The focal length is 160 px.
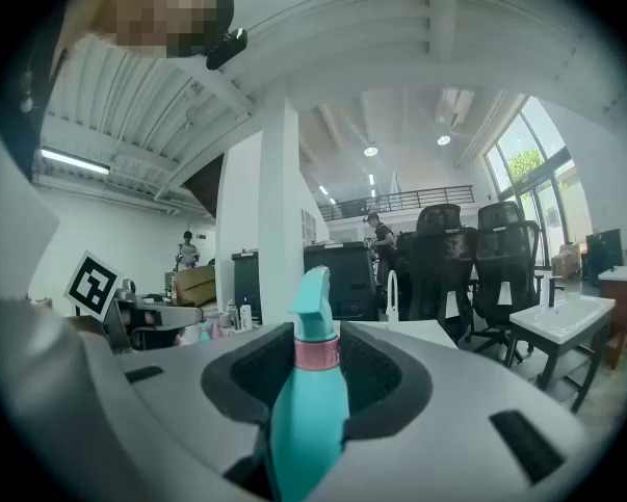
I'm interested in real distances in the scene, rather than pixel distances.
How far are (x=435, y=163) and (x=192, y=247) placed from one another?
7572 millimetres

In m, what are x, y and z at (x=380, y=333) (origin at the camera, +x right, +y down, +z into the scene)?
(0.039, 0.048, 0.082)

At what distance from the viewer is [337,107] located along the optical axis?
340.5cm

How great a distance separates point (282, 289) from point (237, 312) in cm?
36.3

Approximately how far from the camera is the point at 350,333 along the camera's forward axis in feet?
0.29

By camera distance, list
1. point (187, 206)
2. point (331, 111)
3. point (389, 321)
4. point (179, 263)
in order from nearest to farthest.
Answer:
1. point (389, 321)
2. point (179, 263)
3. point (187, 206)
4. point (331, 111)

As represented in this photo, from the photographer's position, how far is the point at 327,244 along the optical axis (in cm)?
106.5

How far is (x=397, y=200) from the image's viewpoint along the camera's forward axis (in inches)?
201.97

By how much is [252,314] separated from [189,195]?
114.07 inches

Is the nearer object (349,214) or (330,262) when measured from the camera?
(330,262)

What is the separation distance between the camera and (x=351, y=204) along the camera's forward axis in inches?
228.80

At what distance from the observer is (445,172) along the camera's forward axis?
4.24 meters

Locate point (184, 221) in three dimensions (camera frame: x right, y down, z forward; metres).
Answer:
(-3.109, -0.685, 3.155)

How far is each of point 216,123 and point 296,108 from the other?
0.96m

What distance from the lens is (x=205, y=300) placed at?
158.6 centimetres

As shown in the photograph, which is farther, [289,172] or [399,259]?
[399,259]

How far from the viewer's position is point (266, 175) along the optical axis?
3.206 feet

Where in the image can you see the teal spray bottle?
(309, 430)
